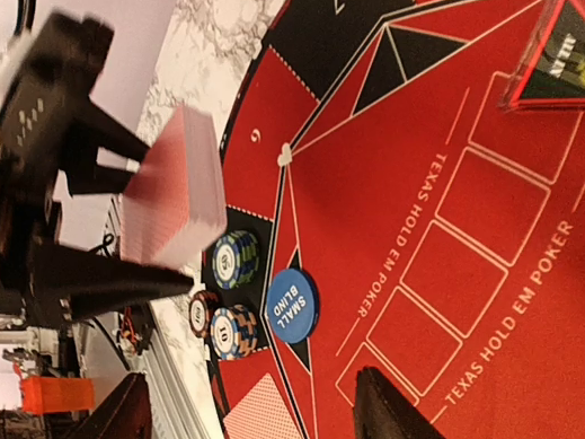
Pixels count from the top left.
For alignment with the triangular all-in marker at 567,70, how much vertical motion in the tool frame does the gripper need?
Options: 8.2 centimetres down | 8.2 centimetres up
8.2 centimetres up

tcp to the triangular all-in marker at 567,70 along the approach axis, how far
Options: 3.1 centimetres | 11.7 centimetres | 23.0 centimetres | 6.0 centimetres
6.0 centimetres

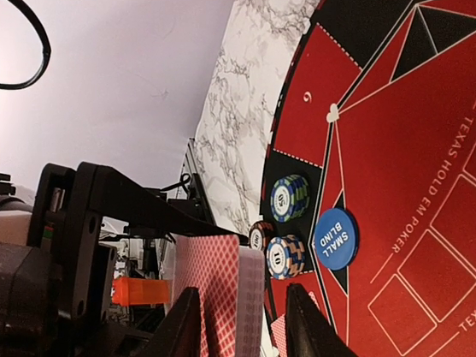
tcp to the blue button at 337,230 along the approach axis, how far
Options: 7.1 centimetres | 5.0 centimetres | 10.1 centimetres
10.1 centimetres

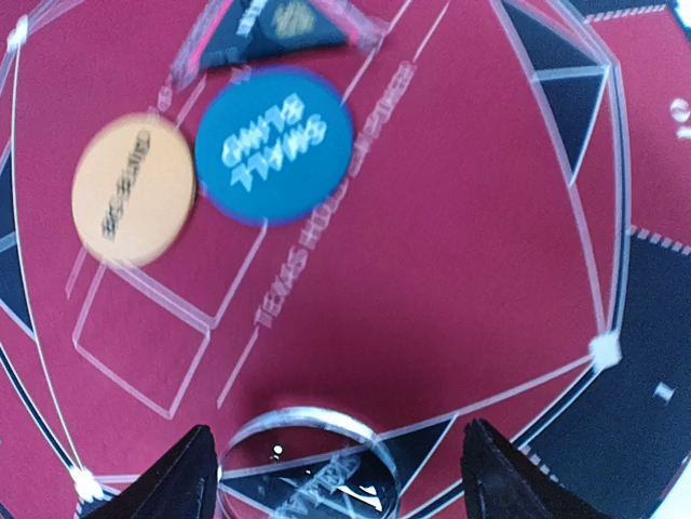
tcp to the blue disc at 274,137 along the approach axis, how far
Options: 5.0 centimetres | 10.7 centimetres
5.0 centimetres

